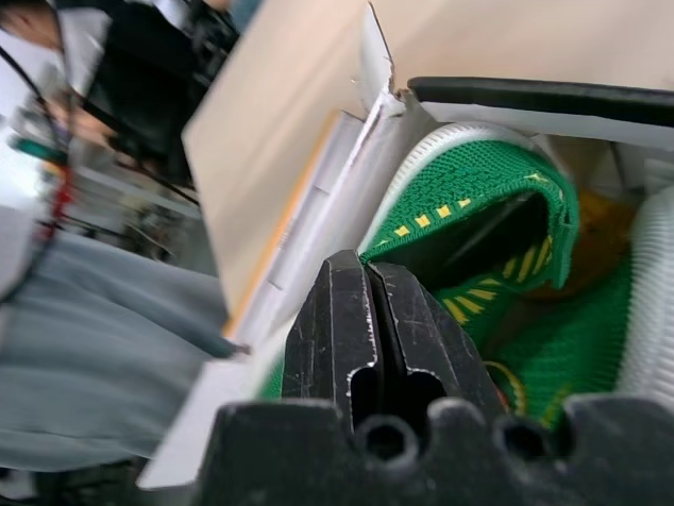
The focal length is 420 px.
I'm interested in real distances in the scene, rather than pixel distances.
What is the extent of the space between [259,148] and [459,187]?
1.036 ft

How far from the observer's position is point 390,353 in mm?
66

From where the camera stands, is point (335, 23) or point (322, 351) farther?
point (335, 23)

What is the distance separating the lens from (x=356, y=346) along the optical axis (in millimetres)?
63

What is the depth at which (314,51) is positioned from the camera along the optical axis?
37.0 cm

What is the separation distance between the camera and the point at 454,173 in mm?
109

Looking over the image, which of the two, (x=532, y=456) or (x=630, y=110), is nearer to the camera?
(x=532, y=456)

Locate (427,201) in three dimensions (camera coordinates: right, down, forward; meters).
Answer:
(0.023, -0.013, 0.106)

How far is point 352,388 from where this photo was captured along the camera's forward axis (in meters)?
0.061

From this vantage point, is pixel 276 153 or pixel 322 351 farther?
pixel 276 153

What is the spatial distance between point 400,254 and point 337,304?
1.36 inches

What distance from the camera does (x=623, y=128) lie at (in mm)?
97

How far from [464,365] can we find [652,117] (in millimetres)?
72

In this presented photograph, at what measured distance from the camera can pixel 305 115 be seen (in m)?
0.344

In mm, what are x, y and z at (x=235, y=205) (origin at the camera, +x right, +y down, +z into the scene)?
(-94, -44, 389)

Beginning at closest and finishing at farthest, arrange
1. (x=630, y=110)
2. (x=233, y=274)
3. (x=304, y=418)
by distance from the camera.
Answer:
(x=304, y=418)
(x=630, y=110)
(x=233, y=274)

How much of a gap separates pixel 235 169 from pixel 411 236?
13.66 inches

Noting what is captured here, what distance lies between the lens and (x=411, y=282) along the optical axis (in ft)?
0.266

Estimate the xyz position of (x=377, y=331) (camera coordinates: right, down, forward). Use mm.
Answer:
(6, 12, 67)

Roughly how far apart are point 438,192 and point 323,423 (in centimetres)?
6.9

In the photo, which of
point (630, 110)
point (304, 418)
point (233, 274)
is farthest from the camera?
point (233, 274)

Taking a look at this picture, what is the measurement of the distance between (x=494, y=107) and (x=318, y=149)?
0.619 ft

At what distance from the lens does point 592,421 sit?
57 millimetres
